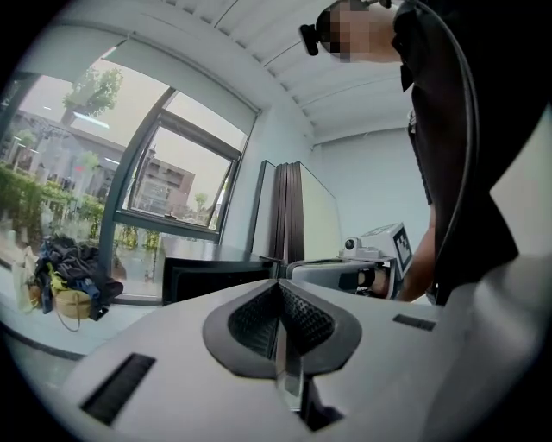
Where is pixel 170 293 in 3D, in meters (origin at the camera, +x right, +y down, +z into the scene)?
(-0.252, 0.176, 0.229)

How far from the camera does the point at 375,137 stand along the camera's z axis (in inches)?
52.77

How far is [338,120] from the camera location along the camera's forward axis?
147.4 cm

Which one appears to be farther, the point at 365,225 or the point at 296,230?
the point at 365,225

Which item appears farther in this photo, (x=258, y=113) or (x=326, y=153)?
(x=326, y=153)

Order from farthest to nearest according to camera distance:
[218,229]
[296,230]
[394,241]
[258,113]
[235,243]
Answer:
[258,113] > [218,229] > [235,243] > [296,230] > [394,241]

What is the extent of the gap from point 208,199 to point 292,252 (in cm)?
90.2

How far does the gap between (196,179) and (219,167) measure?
0.262 m

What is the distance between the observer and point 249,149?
3.875ft

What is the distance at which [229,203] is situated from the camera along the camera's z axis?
114.7 cm

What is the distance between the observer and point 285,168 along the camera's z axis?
1067 millimetres

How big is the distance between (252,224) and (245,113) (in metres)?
1.231

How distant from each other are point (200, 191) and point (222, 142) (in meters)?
0.512

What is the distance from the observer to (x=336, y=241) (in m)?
1.291

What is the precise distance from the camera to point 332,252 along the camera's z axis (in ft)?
3.790

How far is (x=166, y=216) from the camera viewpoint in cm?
85.9

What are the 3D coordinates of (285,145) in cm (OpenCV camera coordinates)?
(8.5, -83.5, 135.2)

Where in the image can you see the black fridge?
(216,274)
